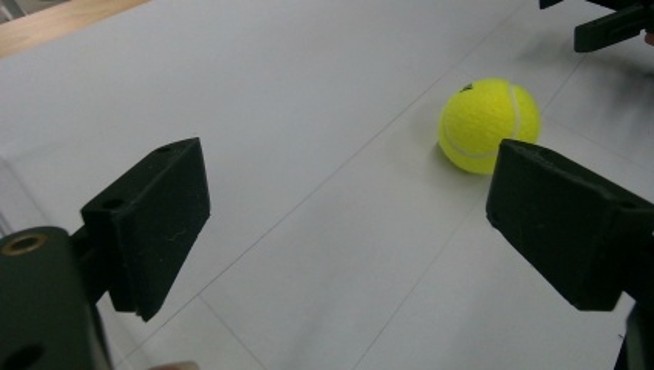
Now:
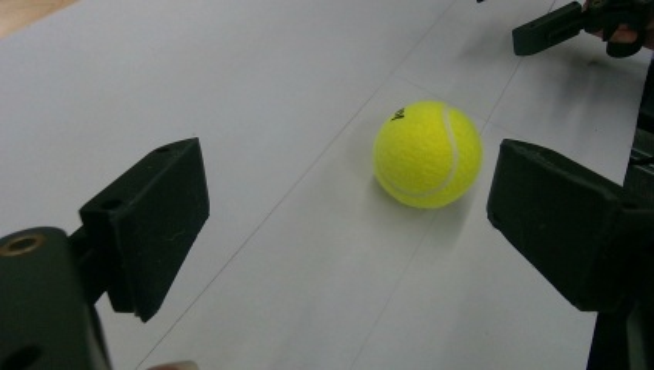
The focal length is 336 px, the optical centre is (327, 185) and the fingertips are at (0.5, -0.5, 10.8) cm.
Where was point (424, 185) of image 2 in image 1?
[487, 146]
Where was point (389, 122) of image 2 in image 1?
[457, 94]
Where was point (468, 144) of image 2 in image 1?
[529, 113]
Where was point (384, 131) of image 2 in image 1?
[453, 100]
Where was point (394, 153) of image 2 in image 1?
[461, 116]
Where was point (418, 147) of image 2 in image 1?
[485, 111]
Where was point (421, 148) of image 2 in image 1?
[487, 112]
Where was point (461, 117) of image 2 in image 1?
[525, 92]
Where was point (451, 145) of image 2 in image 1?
[514, 112]
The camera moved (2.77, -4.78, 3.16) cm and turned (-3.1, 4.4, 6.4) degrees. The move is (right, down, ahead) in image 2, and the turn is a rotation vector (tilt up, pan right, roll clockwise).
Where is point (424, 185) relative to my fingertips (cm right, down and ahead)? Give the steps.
Same point in image 1: (487, 146)
Lens distortion: small
Corrected for the turn = (487, 146) rotated by (3.1, -4.4, -6.4) degrees = (452, 113)
Parallax in y = 113 - 185 = -72 px
Pixels from centre = 113 - 185 = -72 px
Depth = (focal length × move down - pixels from centre × move ahead) / parallax = (336 × (-4.78) - (-72) × 3.16) / (-72) = (-1606.08 - (-227.52)) / (-72) = -1378.56 / (-72) = 19.1 cm
Right of the camera = (x - centre x) × depth / focal length = (424 - 327) × 19.1 / 336 = 5.5 cm
Down from the camera = (y - centre y) × depth / focal length = (185 - 185) × 19.1 / 336 = 0.0 cm
From the fingertips = (right, down, depth) - fingertips = (5.5, 0.0, 19.1) - (0.5, -0.5, 10.8) = (5.0, 0.5, 8.3) cm
Would closing now pinch that exact spot? no
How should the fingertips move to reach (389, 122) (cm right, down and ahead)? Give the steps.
Same point in image 1: (457, 94)
Lens distortion: small
Corrected for the turn = (457, 94) rotated by (3.1, -4.4, -6.4) degrees = (418, 64)
Parallax in y = 64 - 122 = -58 px
Pixels from centre = 64 - 185 = -121 px
Depth = (focal length × move down - pixels from centre × move ahead) / parallax = (336 × (-4.78) - (-121) × 3.16) / (-58) = (-1606.08 - (-382.36)) / (-58) = -1223.72 / (-58) = 21.1 cm
Right of the camera = (x - centre x) × depth / focal length = (389 - 327) × 21.1 / 336 = 3.9 cm
Down from the camera = (y - centre y) × depth / focal length = (122 - 185) × 21.1 / 336 = -4.0 cm
From the fingertips = (right, down, depth) - fingertips = (3.9, -4.0, 21.1) - (0.5, -0.5, 10.8) = (3.4, -3.5, 10.3) cm
Would closing now pinch that exact spot? no
